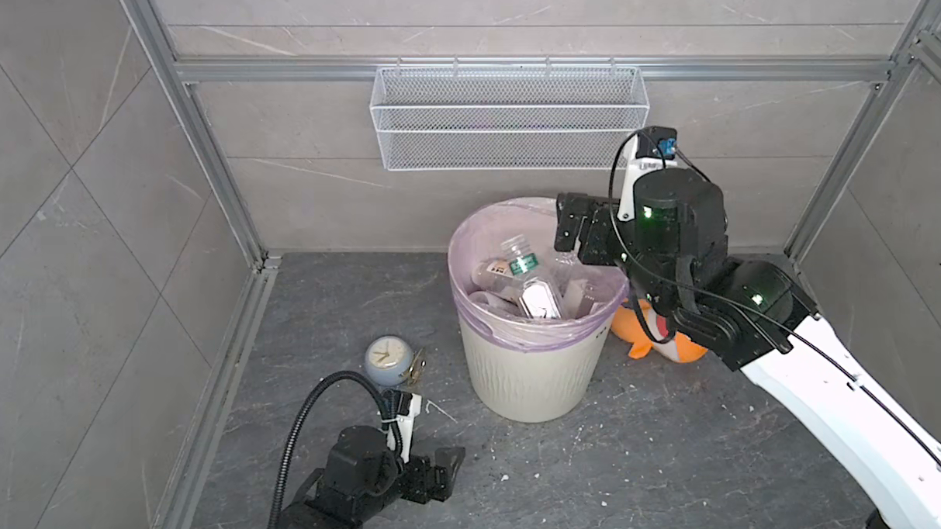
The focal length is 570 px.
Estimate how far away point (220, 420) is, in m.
0.999
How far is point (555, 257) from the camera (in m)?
0.904
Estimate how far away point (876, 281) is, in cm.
96.5
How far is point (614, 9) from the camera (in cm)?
84.7
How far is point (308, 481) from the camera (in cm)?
65.3
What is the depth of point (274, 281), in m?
1.199
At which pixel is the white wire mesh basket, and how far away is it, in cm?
(435, 126), 95.2 cm
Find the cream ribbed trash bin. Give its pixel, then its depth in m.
(558, 380), 0.852 m
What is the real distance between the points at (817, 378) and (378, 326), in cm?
82.6
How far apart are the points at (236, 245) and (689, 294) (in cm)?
103.8
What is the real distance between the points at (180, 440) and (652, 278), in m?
0.909
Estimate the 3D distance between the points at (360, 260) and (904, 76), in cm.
104.3
